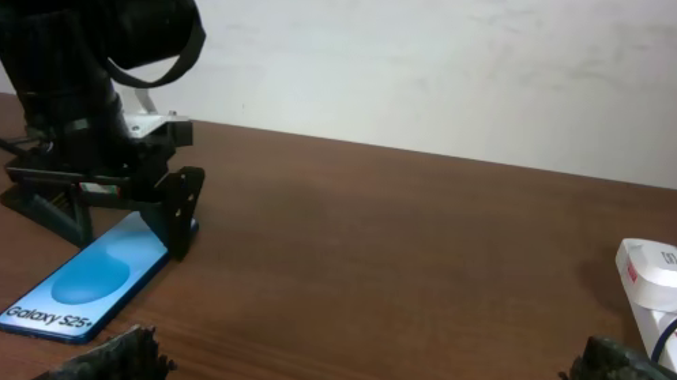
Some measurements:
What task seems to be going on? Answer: Gripping or placing a flat blue object
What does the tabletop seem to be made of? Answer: It appears to be made of brown wood or a wood-look material.
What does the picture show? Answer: A black robot gripper is over a blue Galaxy S25+ phone or phone box on a brown table, with a white plugged-in device at the right and a pale wall behind.
Quick one: depth of the pale wall @ <485, 44>? In centimeters, please. Digits only. Answer: 53.7
